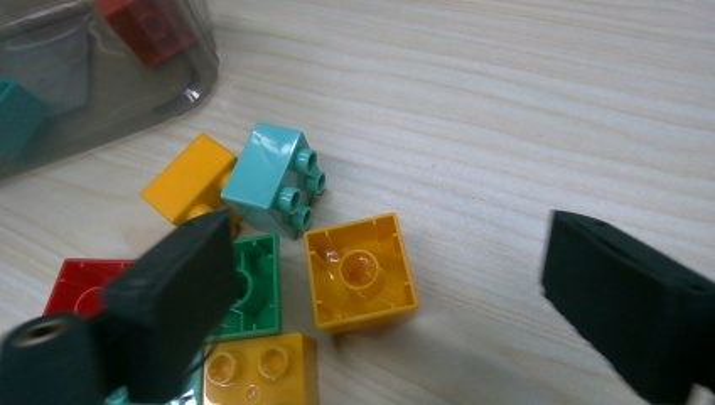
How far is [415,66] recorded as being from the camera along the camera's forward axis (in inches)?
7.03

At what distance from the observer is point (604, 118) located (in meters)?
0.153

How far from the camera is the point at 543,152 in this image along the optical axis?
0.492ft

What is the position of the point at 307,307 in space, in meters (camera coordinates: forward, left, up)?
(0.136, 0.018, -0.039)

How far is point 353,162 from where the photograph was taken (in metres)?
0.160

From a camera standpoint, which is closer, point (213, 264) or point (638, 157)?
point (213, 264)

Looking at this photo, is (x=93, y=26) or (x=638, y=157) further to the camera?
(x=93, y=26)

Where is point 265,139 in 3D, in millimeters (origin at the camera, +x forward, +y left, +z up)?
(131, 33, 22)

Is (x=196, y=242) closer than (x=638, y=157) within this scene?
Yes

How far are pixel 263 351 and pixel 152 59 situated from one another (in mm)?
160

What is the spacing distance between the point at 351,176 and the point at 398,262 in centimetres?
5.1

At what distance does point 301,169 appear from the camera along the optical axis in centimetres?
13.1

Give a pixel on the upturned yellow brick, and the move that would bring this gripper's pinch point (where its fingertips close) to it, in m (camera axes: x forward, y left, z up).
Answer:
[360,272], offset (0.008, 0.008, -0.017)

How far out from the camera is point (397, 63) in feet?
0.594

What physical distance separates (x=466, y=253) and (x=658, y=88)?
113mm

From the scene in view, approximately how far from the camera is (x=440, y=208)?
0.146 m

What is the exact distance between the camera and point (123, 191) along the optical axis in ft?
0.557

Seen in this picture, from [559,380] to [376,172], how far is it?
9.8 centimetres
